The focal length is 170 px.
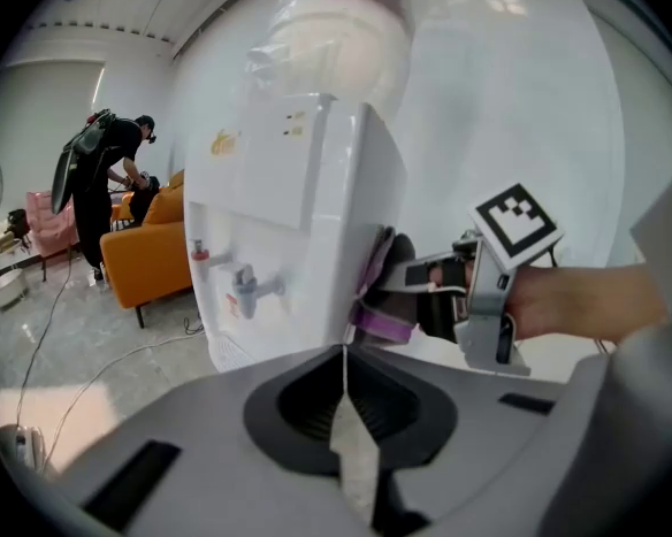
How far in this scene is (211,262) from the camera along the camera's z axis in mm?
237

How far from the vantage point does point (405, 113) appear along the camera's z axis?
393 millimetres

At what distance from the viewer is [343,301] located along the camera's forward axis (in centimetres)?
15.9

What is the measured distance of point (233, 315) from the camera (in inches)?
12.22

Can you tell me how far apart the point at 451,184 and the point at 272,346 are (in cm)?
58.7

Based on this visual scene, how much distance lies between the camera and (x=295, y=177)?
0.120 m

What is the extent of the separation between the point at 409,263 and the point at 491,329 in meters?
0.092

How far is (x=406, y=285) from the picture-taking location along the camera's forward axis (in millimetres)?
157

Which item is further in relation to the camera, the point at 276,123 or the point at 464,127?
the point at 464,127

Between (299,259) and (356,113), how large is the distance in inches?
5.66

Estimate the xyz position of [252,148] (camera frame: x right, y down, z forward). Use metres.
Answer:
(-0.077, -0.107, 0.130)

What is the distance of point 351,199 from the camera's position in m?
0.113

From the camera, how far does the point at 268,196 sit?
5.38 inches

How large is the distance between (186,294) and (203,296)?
3.816ft

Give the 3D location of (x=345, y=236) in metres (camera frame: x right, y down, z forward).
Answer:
(0.007, -0.023, 0.123)

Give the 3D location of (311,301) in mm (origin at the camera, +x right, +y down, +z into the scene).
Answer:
(-22, 29, 150)

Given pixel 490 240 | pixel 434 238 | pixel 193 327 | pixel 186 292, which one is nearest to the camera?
pixel 490 240

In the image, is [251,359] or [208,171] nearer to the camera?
[208,171]

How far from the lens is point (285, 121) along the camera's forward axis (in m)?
0.108

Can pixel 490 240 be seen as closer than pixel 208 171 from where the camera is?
Yes

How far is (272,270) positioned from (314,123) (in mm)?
169

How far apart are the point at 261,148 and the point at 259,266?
14.6 centimetres

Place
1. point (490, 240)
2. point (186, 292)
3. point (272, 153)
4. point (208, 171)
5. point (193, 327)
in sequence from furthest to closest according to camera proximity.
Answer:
point (186, 292), point (193, 327), point (208, 171), point (272, 153), point (490, 240)
